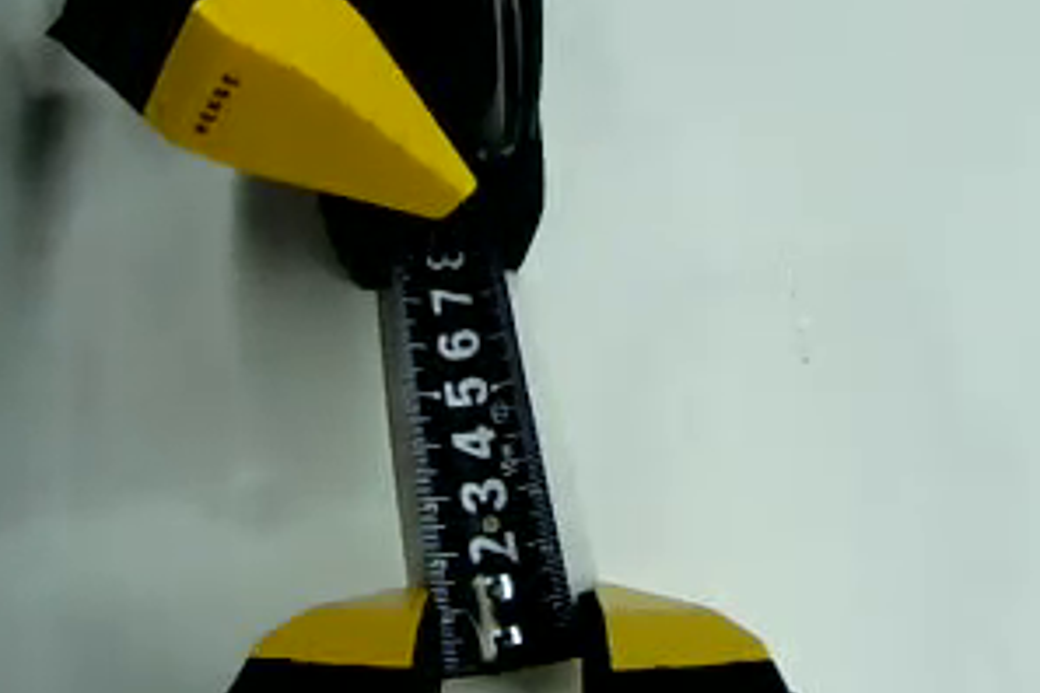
1. will need to grip the numbered blade, how wide is it
Use mm. Number only.
24
2. Report the depth value at the numbered blade. Use mm. Number only.
122
